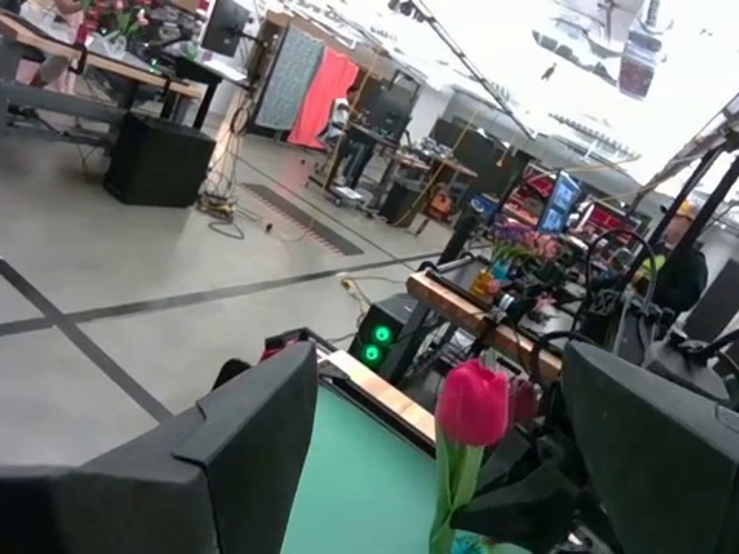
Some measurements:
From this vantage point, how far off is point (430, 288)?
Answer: around 198 cm
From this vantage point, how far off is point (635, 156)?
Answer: around 484 cm
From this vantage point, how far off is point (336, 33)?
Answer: around 556 cm
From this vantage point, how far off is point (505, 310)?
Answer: around 198 cm
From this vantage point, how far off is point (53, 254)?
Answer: around 259 cm
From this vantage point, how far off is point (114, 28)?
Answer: around 342 cm
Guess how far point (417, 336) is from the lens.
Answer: around 229 cm
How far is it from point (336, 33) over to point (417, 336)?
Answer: around 446 cm
